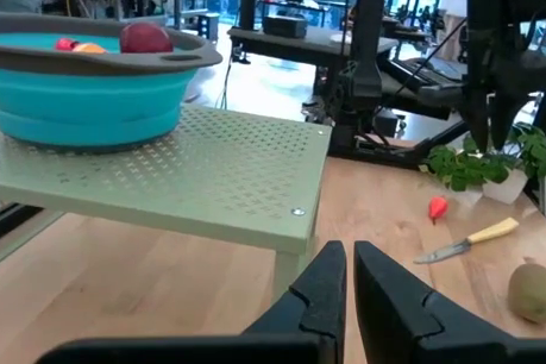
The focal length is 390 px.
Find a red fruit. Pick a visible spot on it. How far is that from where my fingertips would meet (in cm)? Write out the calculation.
Where the fingertips would meet: at (346, 254), depth ≈ 11.0 cm
Red fruit: at (145, 38), depth ≈ 33.8 cm
Forward = object depth − fingertip depth = 33.8 − 11.0 = 22.8 cm
Right of the fingertips ≈ -15.6 cm
Down from the fingertips ≈ -15.0 cm
Distance = √(forward² + right² + down²) = √(22.8² + (-15.6)² + (-15.0)²) = 31.4 cm
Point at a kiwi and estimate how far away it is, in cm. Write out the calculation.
Position in the image: (534, 286)
Opposite edges: (535, 264), (535, 321)
Apparent span = 321 − 264 = 57 px
Real span ≈ 6.2 cm
Depth = focal length × real span / apparent span = 390 × 6.2 / 57 = 42.4 cm
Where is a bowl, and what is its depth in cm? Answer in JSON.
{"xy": [79, 100], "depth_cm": 25.2}
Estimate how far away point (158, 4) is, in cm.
439.8
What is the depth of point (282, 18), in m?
1.194
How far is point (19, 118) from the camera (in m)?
0.262
